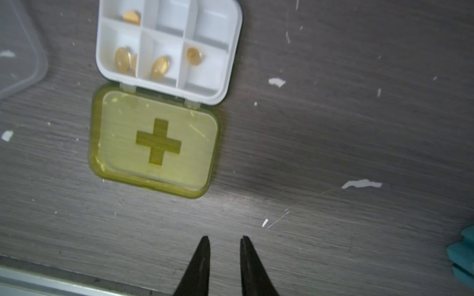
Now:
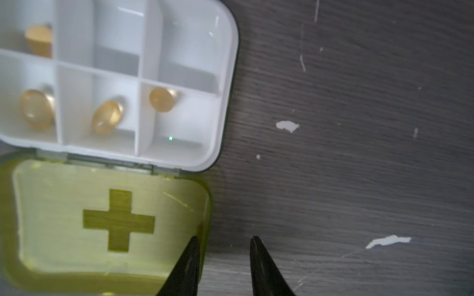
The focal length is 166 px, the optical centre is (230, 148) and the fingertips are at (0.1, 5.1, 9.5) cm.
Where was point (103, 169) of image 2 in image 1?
[153, 104]
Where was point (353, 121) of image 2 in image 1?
[327, 80]
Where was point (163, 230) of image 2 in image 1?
[186, 152]
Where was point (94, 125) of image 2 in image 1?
[152, 72]
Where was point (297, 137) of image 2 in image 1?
[283, 90]
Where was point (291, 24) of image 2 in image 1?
[280, 11]
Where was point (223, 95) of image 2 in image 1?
[231, 53]
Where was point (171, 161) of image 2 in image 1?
[196, 94]
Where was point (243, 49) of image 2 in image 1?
[246, 27]
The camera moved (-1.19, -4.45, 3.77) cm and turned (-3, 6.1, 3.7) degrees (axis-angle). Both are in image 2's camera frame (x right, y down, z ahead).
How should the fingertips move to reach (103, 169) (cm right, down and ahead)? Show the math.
In image 1: (153, 104)
Lens distortion: small
Without the rotation = (153, 104) rotated by (3, -6.1, -3.7) degrees = (126, 98)
Parallax in y = 98 − 169 = -71 px
Pixels from centre = 98 − 148 = -50 px
Depth = (focal length × move down − pixels from centre × move ahead) / parallax = (166 × (-4.45) − (-50) × 3.77) / (-71) = (-738.7 − (-188.5)) / (-71) = -550.2 / (-71) = 7.7 cm
Right of the camera = (x − centre x) × depth / focal length = (103 − 230) × 7.7 / 166 = -5.9 cm
Down from the camera = (y − centre y) × depth / focal length = (169 − 148) × 7.7 / 166 = 1.0 cm
From the fingertips = (right, down, depth) − fingertips = (-5.9, 1.0, 7.7) − (0.1, 5.1, 9.5) = (-6.0, -4.1, -1.8) cm
Between the fingers? no
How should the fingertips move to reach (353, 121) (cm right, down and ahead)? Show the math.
In image 1: (327, 80)
Lens distortion: small, but non-square pixels can throw off triangulation
Depth by eye ≈ 9.1 cm
Right of the camera = (x − centre x) × depth / focal length = (353 − 230) × 9.1 / 166 = 6.7 cm
Down from the camera = (y − centre y) × depth / focal length = (121 − 148) × 9.1 / 166 = -1.5 cm
From the fingertips = (right, down, depth) − fingertips = (6.7, -1.5, 9.1) − (0.1, 5.1, 9.5) = (6.6, -6.6, -0.4) cm
Between the fingers? no
